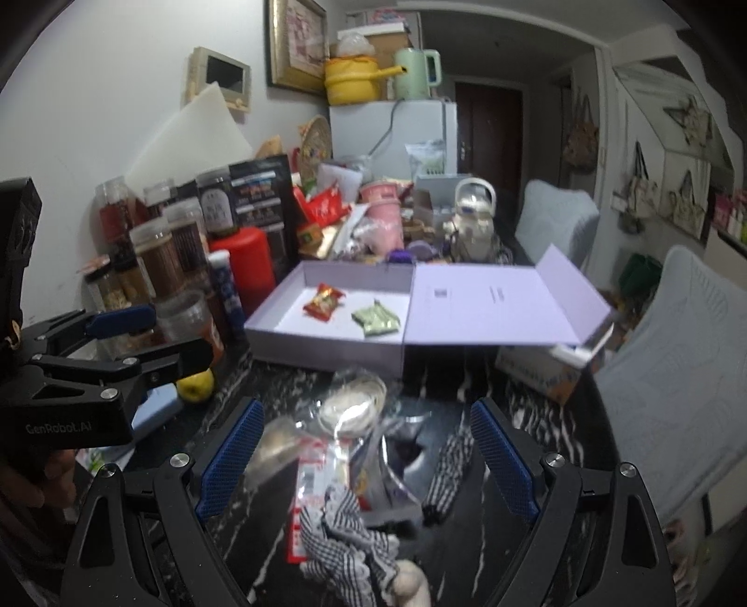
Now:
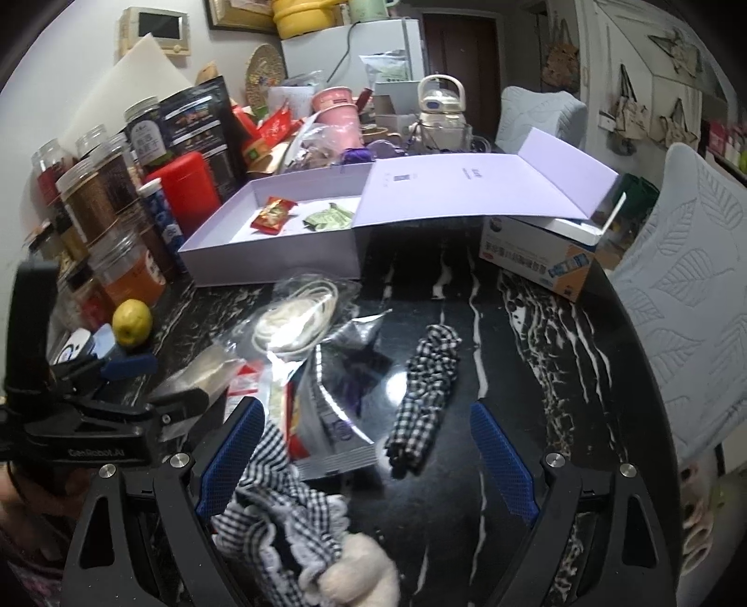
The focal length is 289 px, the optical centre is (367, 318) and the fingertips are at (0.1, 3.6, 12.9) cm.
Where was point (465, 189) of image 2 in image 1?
[491, 312]
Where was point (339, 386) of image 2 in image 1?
[394, 465]
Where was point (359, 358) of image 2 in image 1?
[406, 446]
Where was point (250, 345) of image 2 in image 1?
[318, 425]
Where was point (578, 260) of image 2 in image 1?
[569, 376]
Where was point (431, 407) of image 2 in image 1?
[454, 481]
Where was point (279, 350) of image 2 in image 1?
[344, 433]
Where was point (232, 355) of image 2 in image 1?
[303, 431]
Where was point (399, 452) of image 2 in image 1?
[432, 510]
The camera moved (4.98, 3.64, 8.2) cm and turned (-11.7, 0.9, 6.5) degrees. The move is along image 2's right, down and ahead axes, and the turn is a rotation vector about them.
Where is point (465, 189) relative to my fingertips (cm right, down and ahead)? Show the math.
In image 1: (491, 312)
Lens distortion: too large to triangulate
Depth ≈ 26.1 cm
Right of the camera ≈ 10.0 cm
Down from the camera ≈ -13.1 cm
From the fingertips = (right, down, depth) - fingertips = (10.0, -13.1, 26.1) - (0.1, 3.6, 12.9) = (9.9, -16.7, 13.2) cm
If I closed now, would that point be between the fingertips? no
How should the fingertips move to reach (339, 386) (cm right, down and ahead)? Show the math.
In image 1: (394, 465)
Lens distortion: too large to triangulate
Depth ≈ 17.3 cm
Right of the camera = (x - centre x) * depth / focal length = (339 - 367) * 17.3 / 289 = -1.7 cm
Down from the camera = (y - centre y) * depth / focal length = (386 - 318) * 17.3 / 289 = 4.1 cm
From the fingertips = (right, down, depth) - fingertips = (-1.7, 4.1, 17.3) - (0.1, 3.6, 12.9) = (-1.8, 0.5, 4.4) cm
If I closed now, would that point be between the fingertips? no
